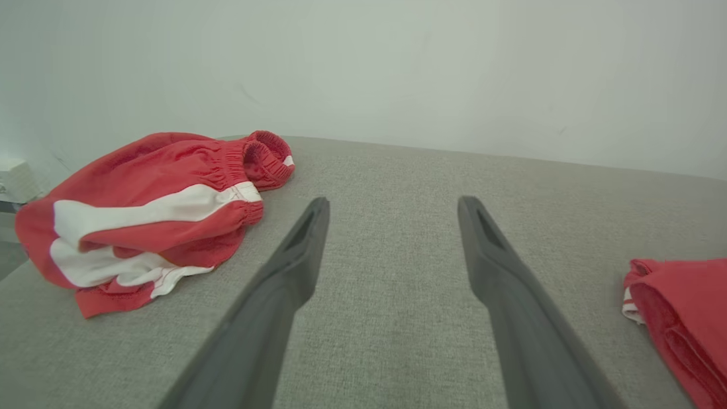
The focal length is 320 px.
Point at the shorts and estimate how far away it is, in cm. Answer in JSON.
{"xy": [157, 205], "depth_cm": 21.1}
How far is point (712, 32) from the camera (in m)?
0.485
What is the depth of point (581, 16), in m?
0.491
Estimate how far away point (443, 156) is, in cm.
41.8
